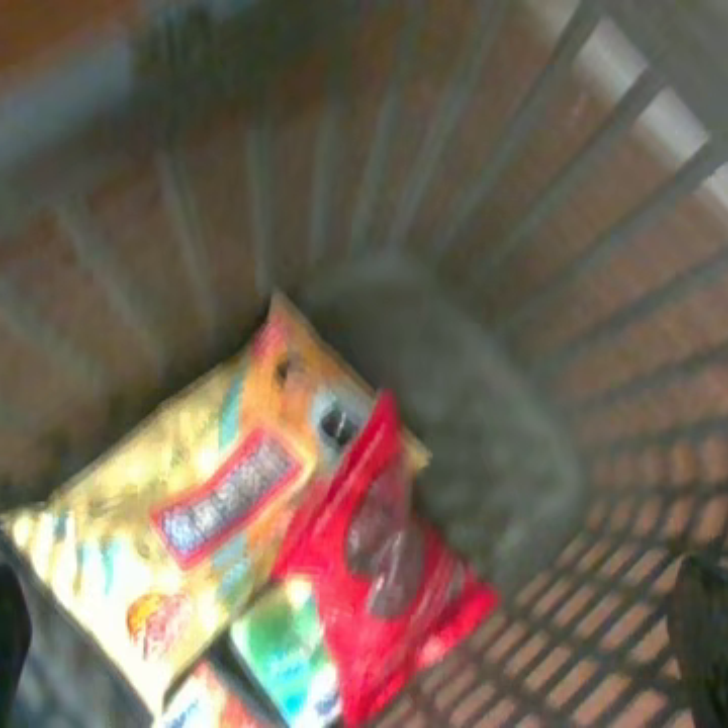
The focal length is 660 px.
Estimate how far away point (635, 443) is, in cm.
37.2
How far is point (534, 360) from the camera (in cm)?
41.2
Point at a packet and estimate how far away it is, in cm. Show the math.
Pixel: (278, 633)
Edge pixels: (249, 670), (325, 648)
Size in pixels = sqrt((325 - 249)**2 + (670 - 648)**2) = 79 px
Real size ~ 4.3 cm
Depth = focal length * real size / size in pixels = 660 * 4.3 / 79 = 35.9 cm
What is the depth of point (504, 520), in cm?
41.4
